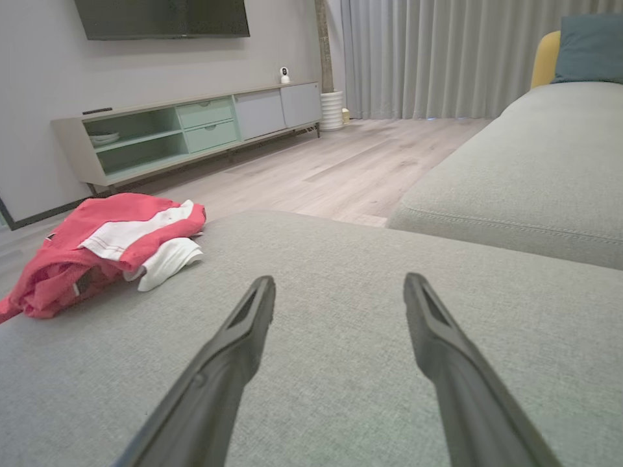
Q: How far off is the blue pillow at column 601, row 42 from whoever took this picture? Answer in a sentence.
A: From the viewpoint of this photo, the blue pillow at column 601, row 42 is 1804 millimetres away.
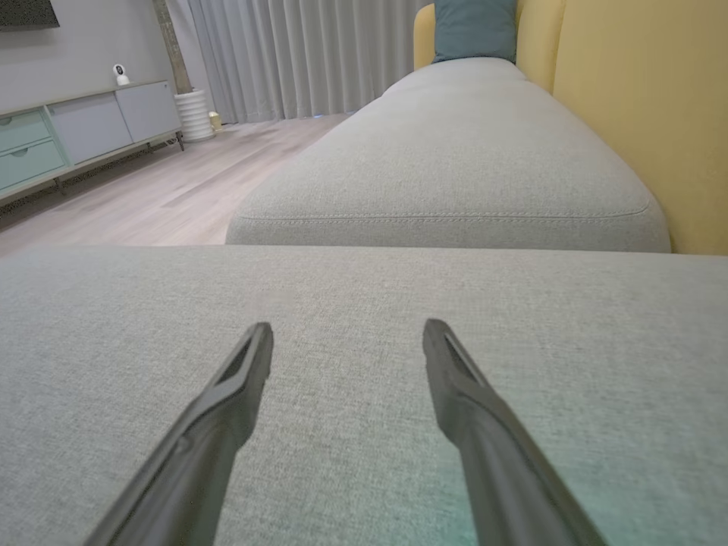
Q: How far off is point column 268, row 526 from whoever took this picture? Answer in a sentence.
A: From the viewpoint of this photo, point column 268, row 526 is 107 millimetres away.
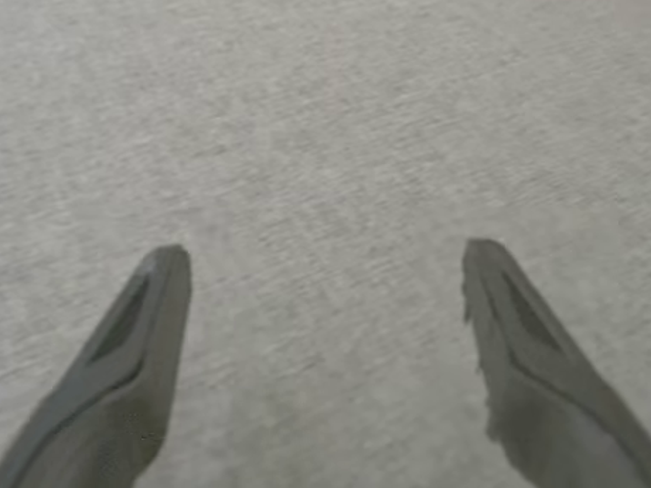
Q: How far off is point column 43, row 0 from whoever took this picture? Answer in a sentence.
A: From the viewpoint of this photo, point column 43, row 0 is 186 millimetres away.
